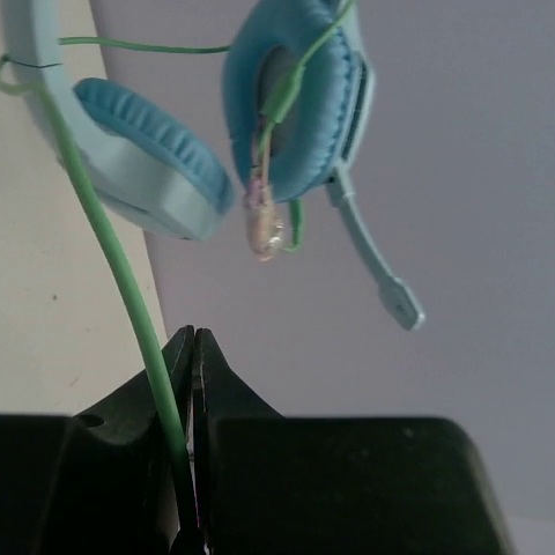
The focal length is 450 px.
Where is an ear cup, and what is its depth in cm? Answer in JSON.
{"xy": [117, 109], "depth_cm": 22.9}
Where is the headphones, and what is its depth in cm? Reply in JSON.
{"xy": [154, 172], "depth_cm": 23.7}
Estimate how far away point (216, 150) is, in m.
0.64
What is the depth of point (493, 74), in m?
0.49
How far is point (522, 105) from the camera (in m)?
0.49
